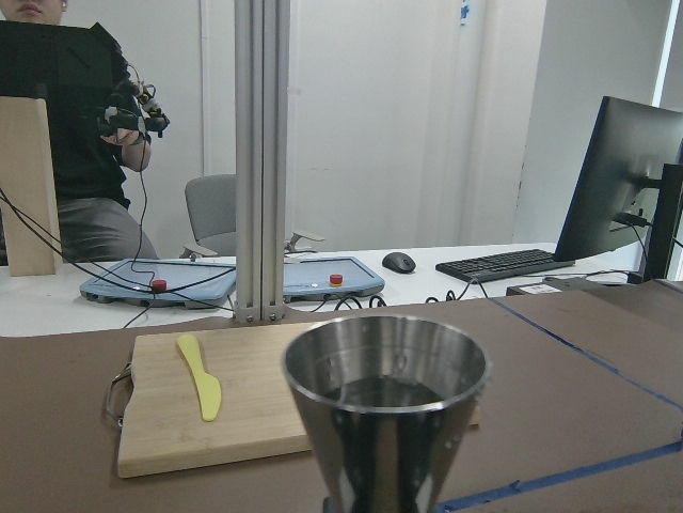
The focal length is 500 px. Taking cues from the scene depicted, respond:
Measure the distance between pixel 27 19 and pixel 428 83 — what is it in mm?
1988

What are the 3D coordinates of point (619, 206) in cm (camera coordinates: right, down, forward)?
(59.3, -11.2, 106.0)

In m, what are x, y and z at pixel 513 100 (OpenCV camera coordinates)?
(0.813, -0.749, 2.351)

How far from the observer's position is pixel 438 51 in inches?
106.46

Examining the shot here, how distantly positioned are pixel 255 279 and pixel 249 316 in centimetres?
5.3

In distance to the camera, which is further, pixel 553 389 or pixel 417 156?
pixel 417 156

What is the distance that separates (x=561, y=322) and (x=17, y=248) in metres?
1.13

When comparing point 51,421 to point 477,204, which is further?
point 477,204

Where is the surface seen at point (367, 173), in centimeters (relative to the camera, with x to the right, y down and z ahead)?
(14.4, -48.1, 279.3)

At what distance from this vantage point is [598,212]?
100.5 centimetres

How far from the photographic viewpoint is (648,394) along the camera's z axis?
1.860 ft

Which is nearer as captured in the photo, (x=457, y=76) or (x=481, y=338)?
(x=481, y=338)

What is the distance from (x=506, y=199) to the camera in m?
2.45

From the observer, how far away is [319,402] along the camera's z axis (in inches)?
4.25

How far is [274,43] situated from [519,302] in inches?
22.19

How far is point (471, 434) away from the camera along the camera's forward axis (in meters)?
0.48

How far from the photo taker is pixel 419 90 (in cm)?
276.2

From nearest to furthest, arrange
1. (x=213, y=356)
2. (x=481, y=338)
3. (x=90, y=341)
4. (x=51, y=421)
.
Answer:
1. (x=51, y=421)
2. (x=213, y=356)
3. (x=90, y=341)
4. (x=481, y=338)

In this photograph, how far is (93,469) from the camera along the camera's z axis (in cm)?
40.0

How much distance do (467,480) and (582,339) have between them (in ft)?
1.27

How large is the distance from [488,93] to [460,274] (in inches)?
59.95

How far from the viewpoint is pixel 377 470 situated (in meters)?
0.11

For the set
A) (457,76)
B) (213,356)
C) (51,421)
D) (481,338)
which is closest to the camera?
(51,421)
